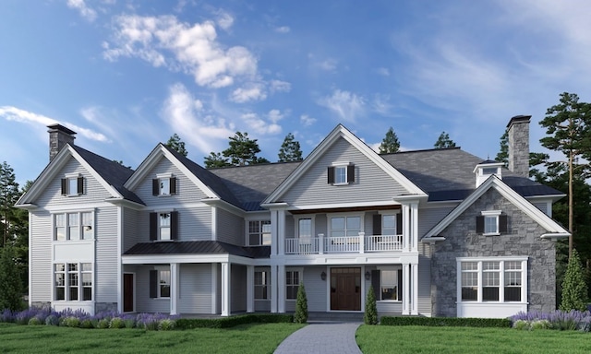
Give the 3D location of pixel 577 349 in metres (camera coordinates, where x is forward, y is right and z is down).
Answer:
(13.58, 8.27, 5.08)

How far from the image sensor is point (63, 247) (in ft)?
84.2

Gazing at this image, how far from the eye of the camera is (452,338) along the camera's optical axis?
620 inches

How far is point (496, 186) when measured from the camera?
2158 centimetres

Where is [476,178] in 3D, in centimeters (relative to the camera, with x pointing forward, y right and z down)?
(2494, 972, 7)

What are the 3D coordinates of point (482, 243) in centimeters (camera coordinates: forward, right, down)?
(2170, 876, 314)

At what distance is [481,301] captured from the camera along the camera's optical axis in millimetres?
21391

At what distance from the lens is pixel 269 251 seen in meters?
26.1

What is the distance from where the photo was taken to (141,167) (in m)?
25.9

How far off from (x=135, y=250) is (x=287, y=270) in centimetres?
844

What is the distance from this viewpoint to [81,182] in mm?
25781

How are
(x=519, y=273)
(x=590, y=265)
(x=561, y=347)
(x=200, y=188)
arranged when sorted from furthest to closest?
(x=590, y=265)
(x=200, y=188)
(x=519, y=273)
(x=561, y=347)

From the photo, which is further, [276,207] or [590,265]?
[590,265]

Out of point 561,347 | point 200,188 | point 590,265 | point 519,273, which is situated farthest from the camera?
point 590,265

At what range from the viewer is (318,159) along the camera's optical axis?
80.7ft

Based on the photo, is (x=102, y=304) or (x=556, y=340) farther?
(x=102, y=304)

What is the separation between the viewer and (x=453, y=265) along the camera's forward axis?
71.7 ft

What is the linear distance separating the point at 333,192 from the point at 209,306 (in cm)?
899

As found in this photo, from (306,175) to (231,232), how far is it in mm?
5614

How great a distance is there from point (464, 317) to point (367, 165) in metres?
8.56

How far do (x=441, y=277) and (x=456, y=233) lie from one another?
7.12 ft

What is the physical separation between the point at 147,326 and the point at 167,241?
6834mm

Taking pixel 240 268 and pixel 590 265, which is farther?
pixel 590 265
